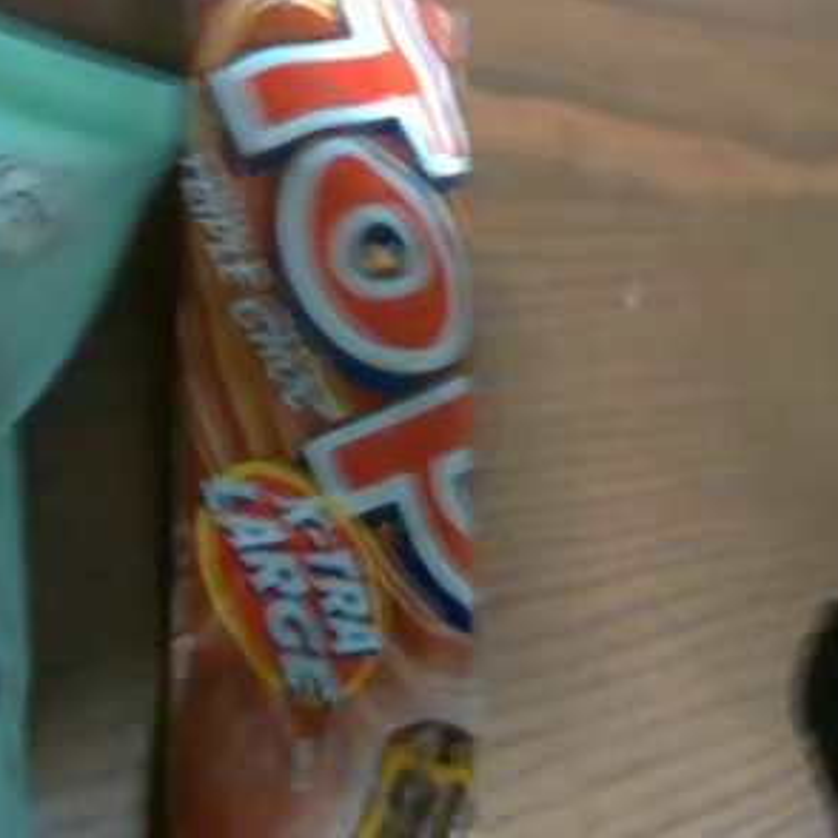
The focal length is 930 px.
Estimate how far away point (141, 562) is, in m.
0.131
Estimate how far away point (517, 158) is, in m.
0.187
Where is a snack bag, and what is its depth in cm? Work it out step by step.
Pixel: (320, 699)
Edge pixels: (183, 359), (468, 359)
Size in the image = 468 − 183 = 285 px
Real size ≈ 3.9 cm
Distance from the camera = focal length × real size ÷ size in the image = 930 × 3.9 ÷ 285 = 12.7 cm
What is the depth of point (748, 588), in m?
0.192
